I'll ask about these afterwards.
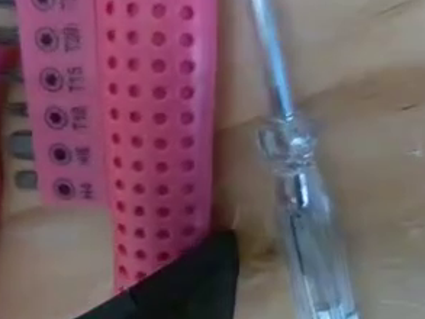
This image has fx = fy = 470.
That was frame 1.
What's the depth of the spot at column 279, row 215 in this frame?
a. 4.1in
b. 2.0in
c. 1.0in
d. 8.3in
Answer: a
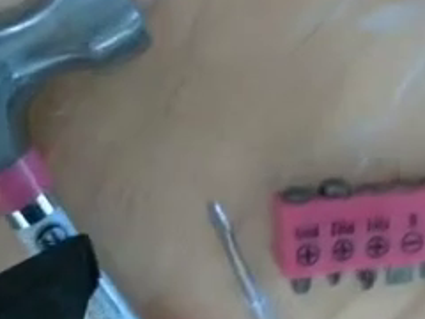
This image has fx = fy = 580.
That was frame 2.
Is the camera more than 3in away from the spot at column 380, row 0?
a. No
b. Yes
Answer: b
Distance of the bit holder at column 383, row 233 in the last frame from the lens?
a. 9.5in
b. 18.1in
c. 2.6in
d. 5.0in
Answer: d
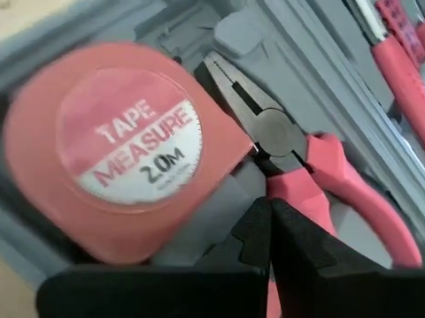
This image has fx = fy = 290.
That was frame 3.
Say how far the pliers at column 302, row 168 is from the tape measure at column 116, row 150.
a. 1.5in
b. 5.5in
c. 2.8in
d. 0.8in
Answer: c
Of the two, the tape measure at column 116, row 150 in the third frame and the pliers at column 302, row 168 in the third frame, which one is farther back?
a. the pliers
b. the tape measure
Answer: a
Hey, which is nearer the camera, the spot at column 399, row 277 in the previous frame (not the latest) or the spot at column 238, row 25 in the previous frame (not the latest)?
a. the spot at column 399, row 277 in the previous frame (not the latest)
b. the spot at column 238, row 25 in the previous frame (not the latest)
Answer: b
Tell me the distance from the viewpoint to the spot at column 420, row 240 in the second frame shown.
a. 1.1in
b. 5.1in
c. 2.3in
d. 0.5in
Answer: b
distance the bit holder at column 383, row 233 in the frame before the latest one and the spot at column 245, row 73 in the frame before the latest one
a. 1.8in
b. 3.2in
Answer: a
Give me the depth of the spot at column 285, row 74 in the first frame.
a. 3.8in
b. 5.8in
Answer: a
